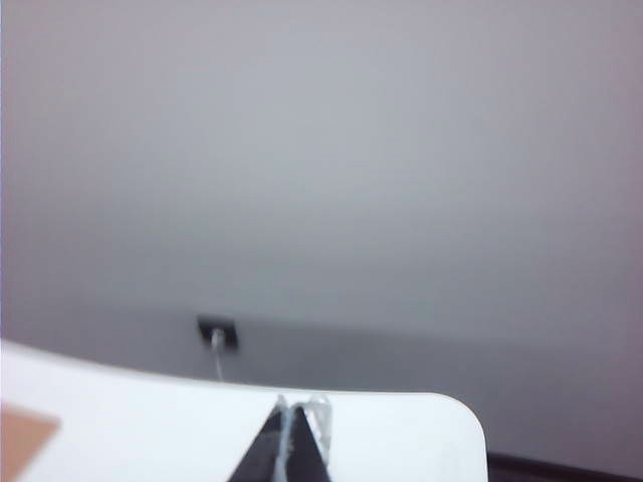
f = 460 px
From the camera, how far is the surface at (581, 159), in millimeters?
665 mm.

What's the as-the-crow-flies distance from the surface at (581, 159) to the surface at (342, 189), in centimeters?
They're about 35.8 cm apart.

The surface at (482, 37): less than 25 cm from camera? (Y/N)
N

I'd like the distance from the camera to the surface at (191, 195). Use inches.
It's roughly 32.5 in from the lens.

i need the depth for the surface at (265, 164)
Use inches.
I'd say 30.0 in.

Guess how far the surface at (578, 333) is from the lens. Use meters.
0.844 m, roughly.

